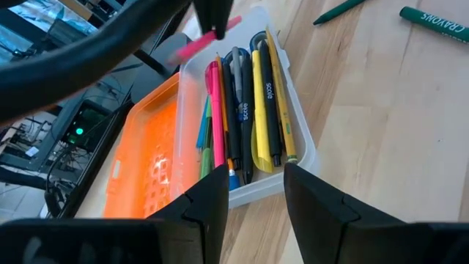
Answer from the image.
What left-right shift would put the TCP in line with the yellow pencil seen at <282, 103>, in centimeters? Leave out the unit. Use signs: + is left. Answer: -3.1
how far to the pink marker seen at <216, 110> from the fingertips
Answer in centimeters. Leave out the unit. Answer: 15.1
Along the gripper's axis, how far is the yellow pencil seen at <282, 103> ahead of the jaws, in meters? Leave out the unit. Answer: 0.115
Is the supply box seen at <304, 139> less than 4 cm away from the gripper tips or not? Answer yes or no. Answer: No
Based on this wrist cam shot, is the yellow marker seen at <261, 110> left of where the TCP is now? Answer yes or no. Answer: No
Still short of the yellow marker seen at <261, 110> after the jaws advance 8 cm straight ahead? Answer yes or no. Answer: Yes
